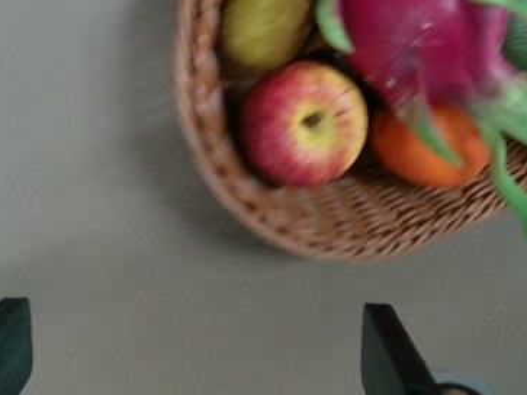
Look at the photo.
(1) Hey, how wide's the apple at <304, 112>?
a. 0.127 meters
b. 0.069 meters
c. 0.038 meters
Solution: b. 0.069 meters
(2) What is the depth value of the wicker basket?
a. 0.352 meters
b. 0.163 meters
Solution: a. 0.352 meters
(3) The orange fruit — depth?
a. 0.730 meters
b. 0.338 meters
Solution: b. 0.338 meters
